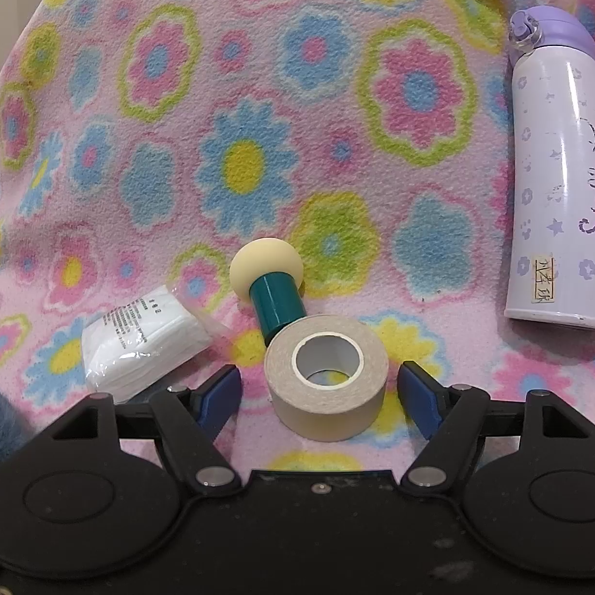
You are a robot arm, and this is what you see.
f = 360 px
If I crop a thin strip at a time from the right side, which of the beige tape roll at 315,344 or the lilac bottle at 568,259 stays in the picture longer? The beige tape roll
To put a marker next to the lilac bottle at 568,259 on the side nearest the beige tape roll, should it go on the right or left of the lilac bottle at 568,259 in the photo? Left
